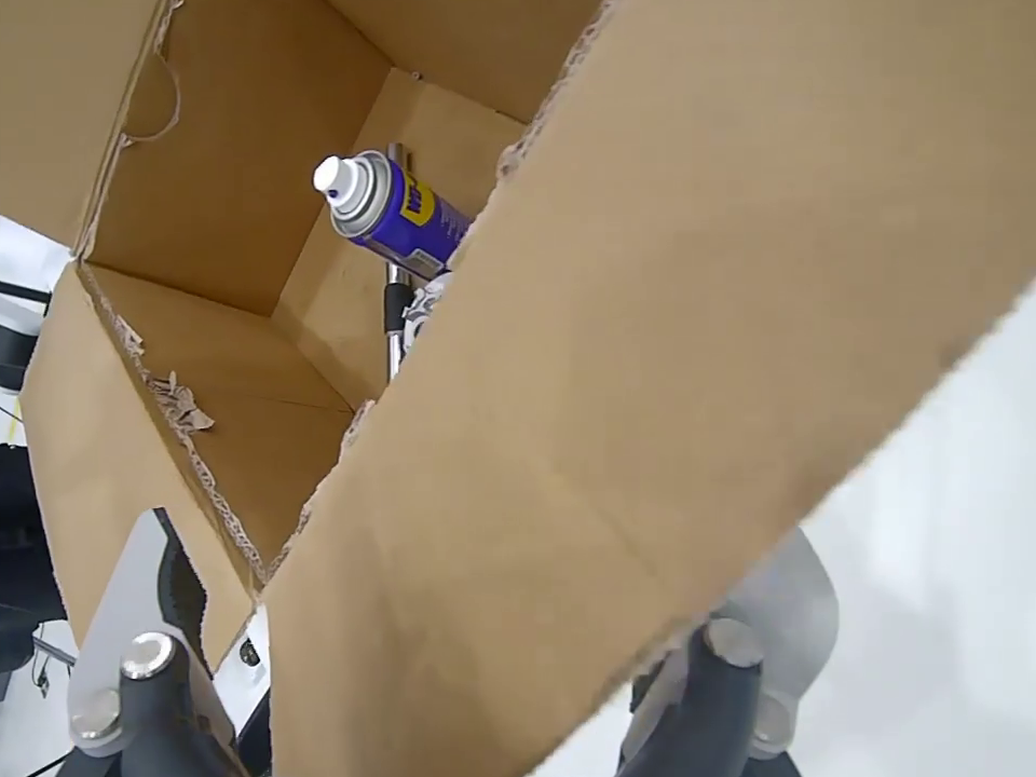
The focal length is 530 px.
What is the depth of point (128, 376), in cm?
28.0
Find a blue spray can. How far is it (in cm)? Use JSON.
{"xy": [397, 202], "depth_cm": 26.0}
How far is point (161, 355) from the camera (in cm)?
31.1
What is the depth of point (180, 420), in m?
0.27
